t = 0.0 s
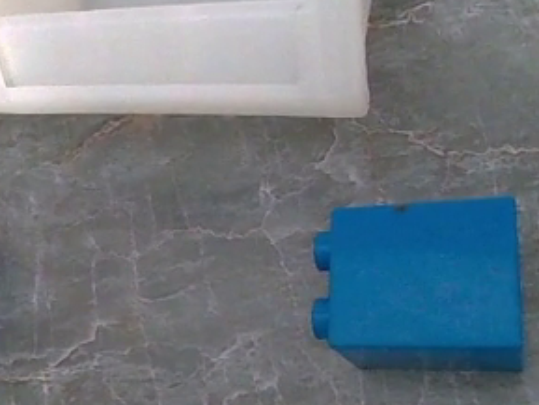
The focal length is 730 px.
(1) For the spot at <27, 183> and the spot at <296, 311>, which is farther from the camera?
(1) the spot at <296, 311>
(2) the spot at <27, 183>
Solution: 2
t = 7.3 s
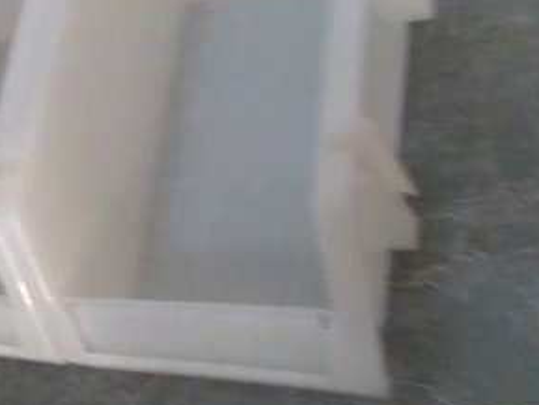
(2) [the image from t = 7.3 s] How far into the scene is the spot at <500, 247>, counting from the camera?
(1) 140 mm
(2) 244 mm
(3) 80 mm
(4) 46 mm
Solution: 2
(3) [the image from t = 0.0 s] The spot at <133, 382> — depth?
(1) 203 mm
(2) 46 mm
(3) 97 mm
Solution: 1
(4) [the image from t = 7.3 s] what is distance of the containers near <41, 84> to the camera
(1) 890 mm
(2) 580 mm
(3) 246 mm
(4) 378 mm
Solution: 3
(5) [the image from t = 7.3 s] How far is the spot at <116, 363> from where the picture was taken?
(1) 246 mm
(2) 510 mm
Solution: 1
